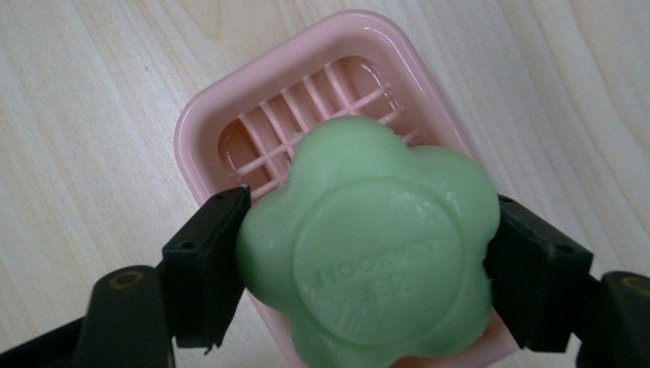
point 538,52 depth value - 132 mm
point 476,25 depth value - 133 mm
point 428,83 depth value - 105 mm
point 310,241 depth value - 69 mm
